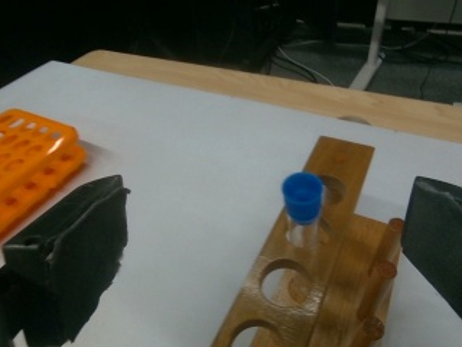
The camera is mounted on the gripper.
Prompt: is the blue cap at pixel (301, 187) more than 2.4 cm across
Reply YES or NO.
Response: NO.

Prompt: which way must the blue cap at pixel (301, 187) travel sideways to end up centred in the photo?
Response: Left.

